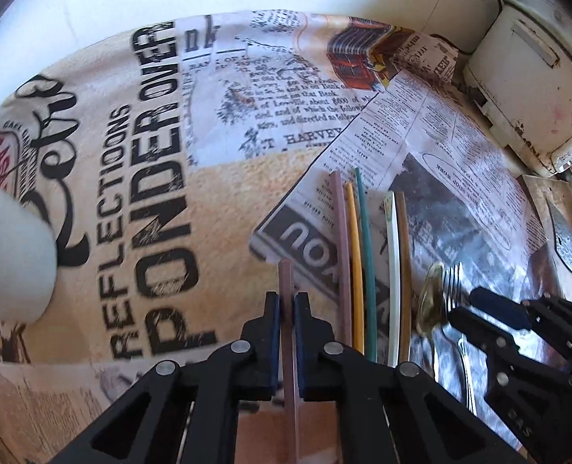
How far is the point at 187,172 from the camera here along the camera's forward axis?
0.496ft

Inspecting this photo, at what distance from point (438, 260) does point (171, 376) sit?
0.566 feet

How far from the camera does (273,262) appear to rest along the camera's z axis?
0.453 feet

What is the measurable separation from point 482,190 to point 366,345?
0.665 ft

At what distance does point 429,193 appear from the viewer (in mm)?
170

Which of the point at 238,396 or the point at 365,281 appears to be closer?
the point at 238,396

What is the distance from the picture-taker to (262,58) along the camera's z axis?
208 mm

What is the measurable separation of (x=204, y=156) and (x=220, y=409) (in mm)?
151

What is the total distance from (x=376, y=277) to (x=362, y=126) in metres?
0.128

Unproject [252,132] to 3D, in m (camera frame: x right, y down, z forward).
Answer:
(-0.025, -0.074, 0.170)

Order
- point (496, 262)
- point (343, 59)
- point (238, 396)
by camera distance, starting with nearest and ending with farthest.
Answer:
point (238, 396) → point (496, 262) → point (343, 59)

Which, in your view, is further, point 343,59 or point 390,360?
point 343,59

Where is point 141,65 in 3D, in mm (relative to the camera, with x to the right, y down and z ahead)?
(-150, -174, 176)

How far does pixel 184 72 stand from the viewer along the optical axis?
19.1 cm

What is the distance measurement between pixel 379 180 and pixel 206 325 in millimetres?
150

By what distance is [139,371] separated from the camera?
0.343ft

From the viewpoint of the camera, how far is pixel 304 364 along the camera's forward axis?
0.071 m

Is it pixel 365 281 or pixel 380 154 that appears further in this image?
pixel 380 154

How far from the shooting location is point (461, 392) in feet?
0.387

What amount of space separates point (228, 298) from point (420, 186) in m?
0.163

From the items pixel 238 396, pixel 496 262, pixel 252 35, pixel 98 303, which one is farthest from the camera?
pixel 252 35

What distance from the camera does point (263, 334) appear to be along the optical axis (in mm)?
85

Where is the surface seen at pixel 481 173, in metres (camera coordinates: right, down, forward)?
(0.213, -0.066, 0.197)
